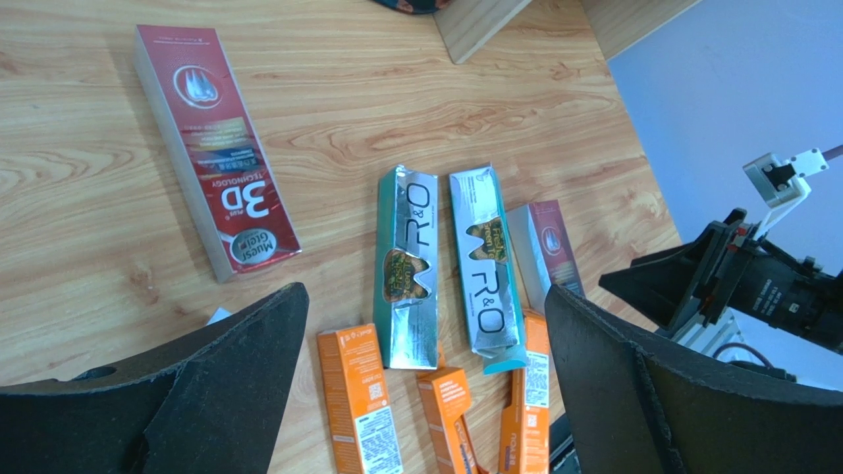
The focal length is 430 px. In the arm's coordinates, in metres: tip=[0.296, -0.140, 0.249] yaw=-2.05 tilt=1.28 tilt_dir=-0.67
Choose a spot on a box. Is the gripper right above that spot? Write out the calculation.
Box: at (215, 150)
Where the gripper would land: (270, 350)
Offset right in the picture ~ -0.069 m
Offset up in the picture ~ 0.139 m
Picture right, in the arm's axes = (cos(yaw), sin(yaw)) = (cos(-2.05), sin(-2.05)) = (-0.461, -0.887)
Picture up, in the arm's axes = (-sin(yaw), cos(yaw)) = (0.887, -0.461)
Move = offset right * picture right + offset up * picture up = -0.069 * (-0.461, -0.887) + 0.139 * (0.887, -0.461) = (0.155, -0.003) m
New position = tip + move = (0.296, -0.140) + (0.155, -0.003) = (0.451, -0.143) m
Length of the move = sqrt(0.155**2 + (-0.003)**2) = 0.155 m
Lined up (within 0.02 m)? 0.155 >= 0.02, so no
